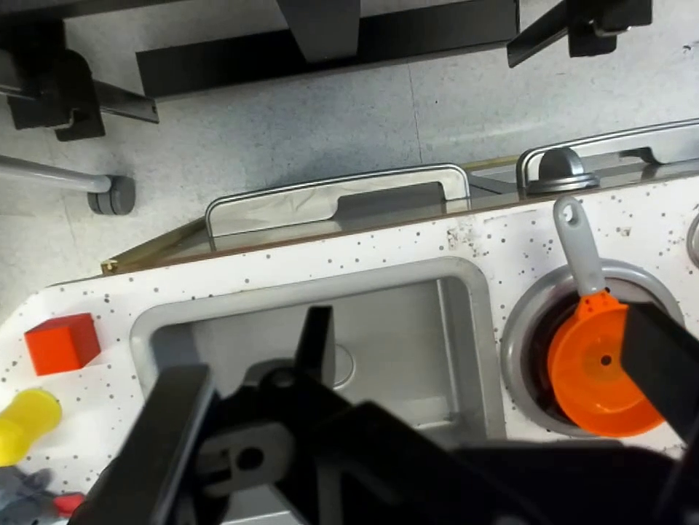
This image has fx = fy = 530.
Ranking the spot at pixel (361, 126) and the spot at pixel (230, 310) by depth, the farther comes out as the spot at pixel (361, 126).
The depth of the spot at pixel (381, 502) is 8.2 cm.
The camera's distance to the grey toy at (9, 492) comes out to 40.5 cm.
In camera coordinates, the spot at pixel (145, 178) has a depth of 92.0 cm.
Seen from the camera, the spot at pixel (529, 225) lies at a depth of 36.7 cm.
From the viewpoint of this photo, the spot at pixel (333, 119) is 89.5 cm away.
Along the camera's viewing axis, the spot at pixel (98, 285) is 37.6 cm out.
